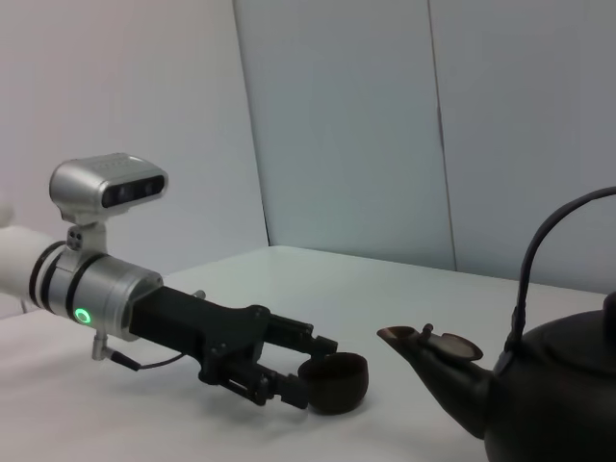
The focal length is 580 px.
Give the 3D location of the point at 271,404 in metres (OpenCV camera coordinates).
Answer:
(-0.032, 0.130, 0.441)

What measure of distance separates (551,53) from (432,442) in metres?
0.422

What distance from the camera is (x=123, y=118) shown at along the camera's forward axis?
2.787ft

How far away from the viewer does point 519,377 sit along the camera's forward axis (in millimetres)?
256

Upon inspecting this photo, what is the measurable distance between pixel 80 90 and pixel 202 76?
194mm

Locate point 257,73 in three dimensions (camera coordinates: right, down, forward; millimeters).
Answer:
(-93, -259, 954)

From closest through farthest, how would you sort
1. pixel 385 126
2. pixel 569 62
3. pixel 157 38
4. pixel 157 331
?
pixel 157 331, pixel 569 62, pixel 385 126, pixel 157 38

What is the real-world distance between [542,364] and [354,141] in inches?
24.01

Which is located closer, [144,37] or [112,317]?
[112,317]

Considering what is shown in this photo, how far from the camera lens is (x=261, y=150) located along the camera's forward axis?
0.997 m

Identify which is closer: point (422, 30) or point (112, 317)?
point (112, 317)

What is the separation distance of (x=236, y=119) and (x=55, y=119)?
28.7 cm

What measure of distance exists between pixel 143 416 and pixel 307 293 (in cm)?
30.6

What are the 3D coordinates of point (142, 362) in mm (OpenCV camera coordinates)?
(-164, 124, 560)

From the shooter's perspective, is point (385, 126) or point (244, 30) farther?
point (244, 30)

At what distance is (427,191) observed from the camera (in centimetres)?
75.8

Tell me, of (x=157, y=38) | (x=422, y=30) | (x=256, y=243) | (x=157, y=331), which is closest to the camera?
(x=157, y=331)

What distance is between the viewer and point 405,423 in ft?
1.283

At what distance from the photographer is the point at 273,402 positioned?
442 mm

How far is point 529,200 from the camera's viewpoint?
656 millimetres

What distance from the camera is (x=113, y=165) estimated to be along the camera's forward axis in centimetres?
43.5

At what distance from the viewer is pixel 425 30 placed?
0.699 meters

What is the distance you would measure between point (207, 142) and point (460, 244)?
440mm
